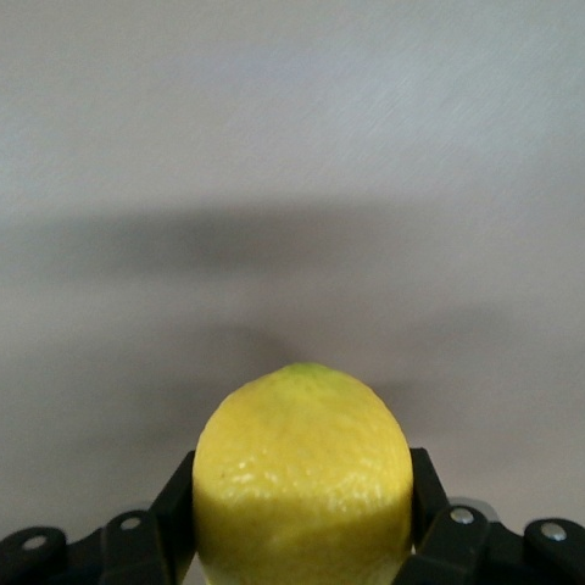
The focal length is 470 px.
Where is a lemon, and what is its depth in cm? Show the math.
Location: (302, 468)
Edges: (193, 474), (411, 474)
Size in pixels = 411 − 193 = 218 px
Physical size ≈ 5.9 cm
Distance from the camera = focal length × physical size ÷ size in pixels = 470 × 5.9 ÷ 218 = 12.7 cm
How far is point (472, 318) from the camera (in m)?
0.196
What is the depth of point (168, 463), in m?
0.214
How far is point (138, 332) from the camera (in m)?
0.200
